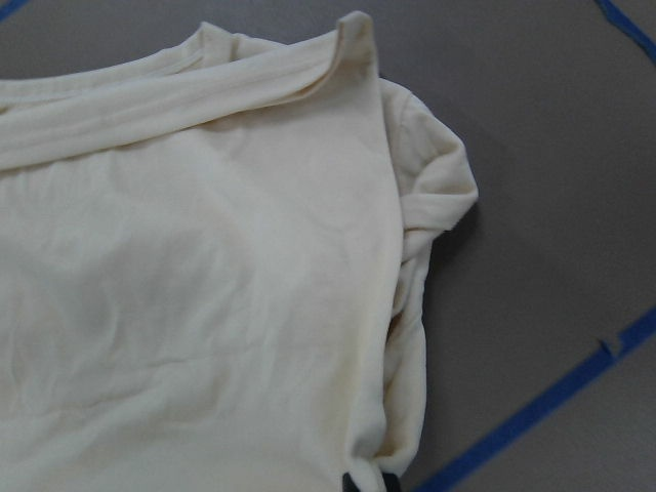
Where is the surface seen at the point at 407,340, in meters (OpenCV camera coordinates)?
(0.038, 0.047, 0.230)

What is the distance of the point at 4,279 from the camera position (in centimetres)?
26.3

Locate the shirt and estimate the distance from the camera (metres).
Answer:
(205, 286), 0.252 metres

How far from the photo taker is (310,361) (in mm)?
233

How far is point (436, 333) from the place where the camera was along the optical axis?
0.250 m

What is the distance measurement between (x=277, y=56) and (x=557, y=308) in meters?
0.206

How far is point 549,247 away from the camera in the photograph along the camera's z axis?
0.252 meters

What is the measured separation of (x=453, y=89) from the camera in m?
0.272

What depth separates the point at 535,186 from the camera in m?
0.258

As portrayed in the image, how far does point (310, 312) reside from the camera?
238 millimetres

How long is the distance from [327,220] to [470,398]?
0.117 metres

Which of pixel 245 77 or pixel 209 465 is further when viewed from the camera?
pixel 245 77

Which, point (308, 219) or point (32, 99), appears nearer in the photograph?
point (308, 219)

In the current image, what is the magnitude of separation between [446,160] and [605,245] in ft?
0.313

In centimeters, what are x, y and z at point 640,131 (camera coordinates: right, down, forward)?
(17.0, -6.2, 25.8)

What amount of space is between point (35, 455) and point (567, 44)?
364 millimetres

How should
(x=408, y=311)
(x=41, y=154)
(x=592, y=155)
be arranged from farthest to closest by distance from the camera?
(x=41, y=154)
(x=592, y=155)
(x=408, y=311)

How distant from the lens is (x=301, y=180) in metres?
0.262
